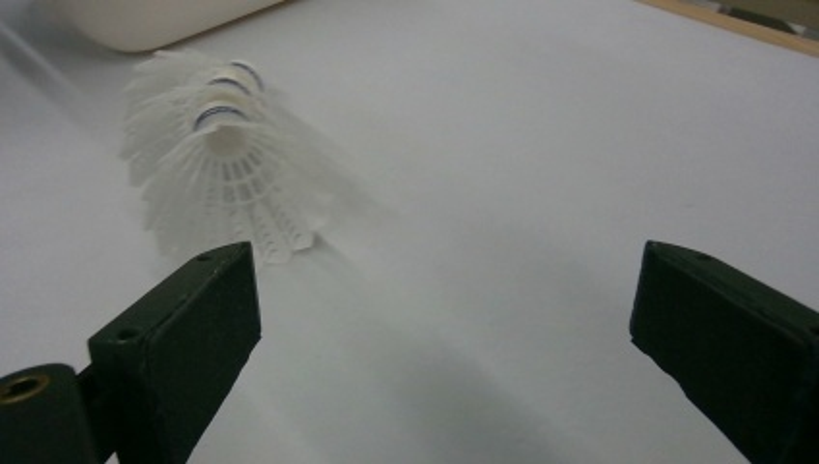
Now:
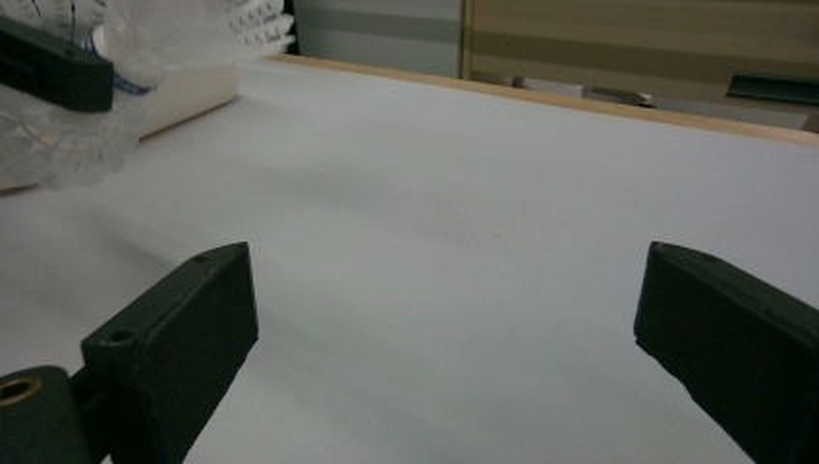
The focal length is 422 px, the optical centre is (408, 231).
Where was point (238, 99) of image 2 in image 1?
out of view
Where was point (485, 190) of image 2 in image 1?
[668, 141]
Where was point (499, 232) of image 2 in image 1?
[689, 201]
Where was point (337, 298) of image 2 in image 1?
[502, 249]
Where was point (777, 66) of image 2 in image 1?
out of view
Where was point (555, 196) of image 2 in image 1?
[758, 164]
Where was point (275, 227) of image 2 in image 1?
[423, 145]
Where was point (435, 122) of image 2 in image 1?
[599, 39]
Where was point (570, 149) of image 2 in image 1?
[775, 103]
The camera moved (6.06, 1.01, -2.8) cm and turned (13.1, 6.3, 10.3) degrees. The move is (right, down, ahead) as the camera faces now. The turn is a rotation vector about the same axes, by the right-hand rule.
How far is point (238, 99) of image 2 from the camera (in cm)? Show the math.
In image 1: out of view, so can't triangulate
Depth ≈ 44.7 cm
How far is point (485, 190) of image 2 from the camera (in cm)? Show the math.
In image 1: (668, 141)
Lens distortion: small
Without the rotation = (668, 141) rotated by (-13.1, -6.3, -10.3) degrees = (591, 204)
Shift in x = 591 - 485 = 106 px
Pixels from centre = 591 - 408 = 183 px
Depth = (focal length * move right - pixels from centre * move ahead) / shift = (422 * 6.06 - 183 * (-2.8)) / 106 = (2557.32 - (-512.4)) / 106 = 3069.72 / 106 = 29.0 cm
